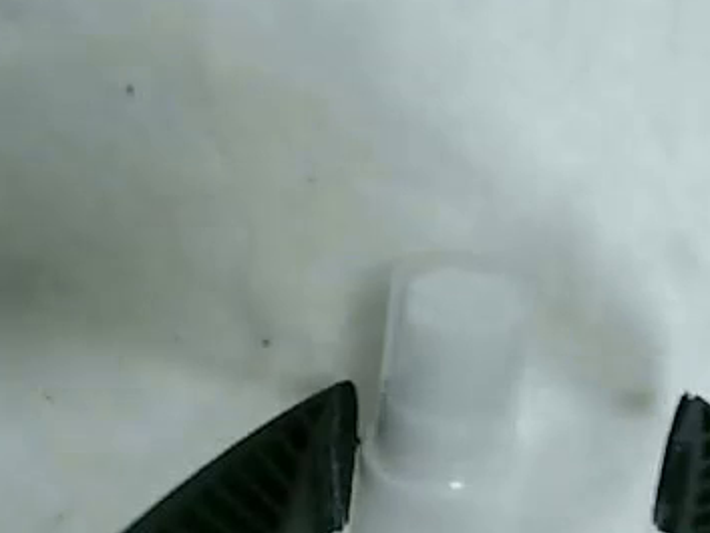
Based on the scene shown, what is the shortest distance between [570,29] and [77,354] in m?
0.08

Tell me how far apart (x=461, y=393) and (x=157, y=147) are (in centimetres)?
4.9

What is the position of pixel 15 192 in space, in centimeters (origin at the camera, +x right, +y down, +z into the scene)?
(-4.3, -0.9, 11.9)

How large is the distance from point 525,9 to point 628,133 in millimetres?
19

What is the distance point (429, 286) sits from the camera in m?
0.11

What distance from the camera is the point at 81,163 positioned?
117 mm

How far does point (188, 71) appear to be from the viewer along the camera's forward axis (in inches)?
4.37

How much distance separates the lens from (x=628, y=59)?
0.10 metres

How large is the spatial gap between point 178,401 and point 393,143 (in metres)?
0.05

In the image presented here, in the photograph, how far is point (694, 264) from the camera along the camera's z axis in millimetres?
113

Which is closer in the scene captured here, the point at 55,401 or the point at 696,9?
the point at 696,9

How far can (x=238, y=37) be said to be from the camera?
0.11 m

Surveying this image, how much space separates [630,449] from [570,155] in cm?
4.4

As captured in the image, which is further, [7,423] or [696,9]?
[7,423]

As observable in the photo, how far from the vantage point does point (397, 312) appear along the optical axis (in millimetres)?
116

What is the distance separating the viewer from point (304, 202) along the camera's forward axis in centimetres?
11.6

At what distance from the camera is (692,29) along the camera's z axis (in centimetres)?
10.2

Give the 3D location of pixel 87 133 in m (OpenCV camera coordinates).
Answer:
(-0.032, -0.016, 0.115)

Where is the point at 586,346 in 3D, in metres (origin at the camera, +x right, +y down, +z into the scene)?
(0.031, 0.011, 0.120)

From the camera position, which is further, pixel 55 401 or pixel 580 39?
pixel 55 401

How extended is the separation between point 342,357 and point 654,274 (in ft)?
0.14
